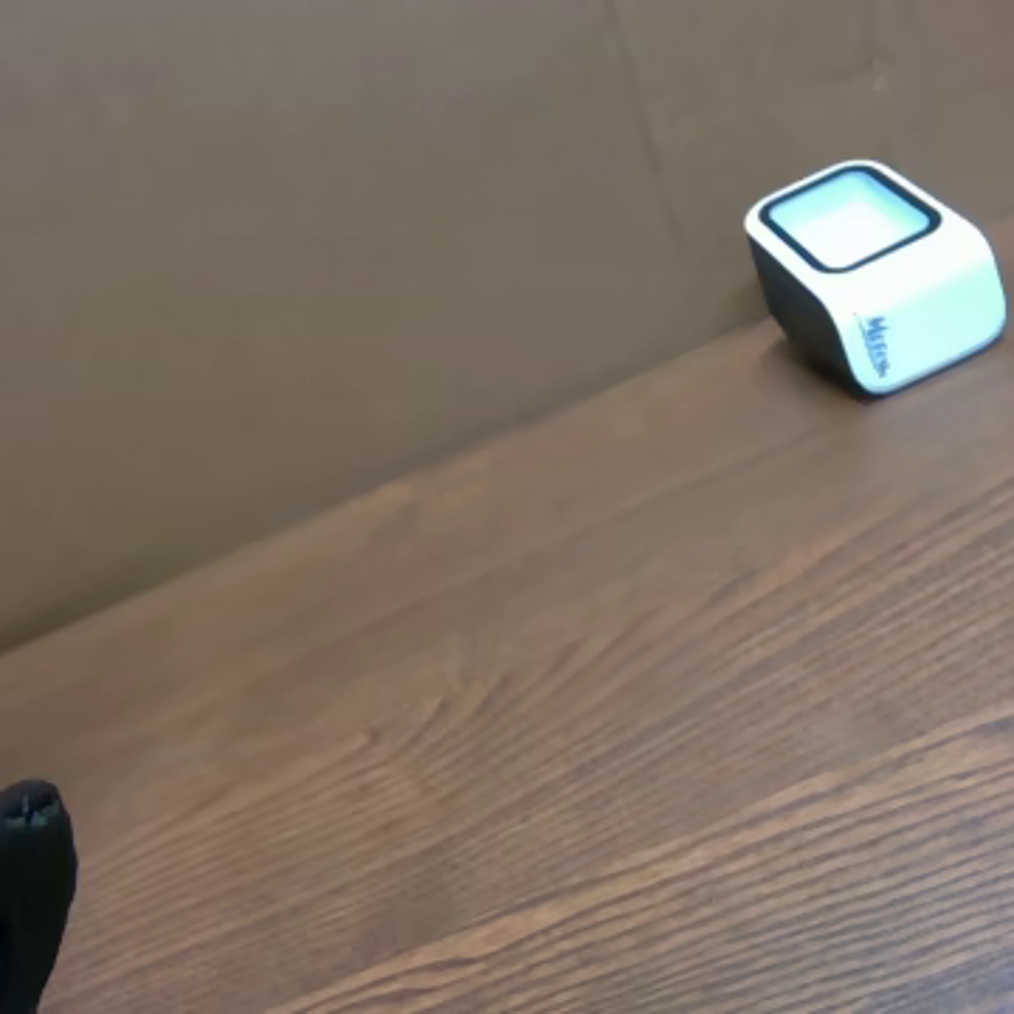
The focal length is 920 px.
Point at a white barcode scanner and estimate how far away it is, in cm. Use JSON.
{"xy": [880, 280], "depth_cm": 45.9}
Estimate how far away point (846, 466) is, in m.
0.440
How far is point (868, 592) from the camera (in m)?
0.361
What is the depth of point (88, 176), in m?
0.550
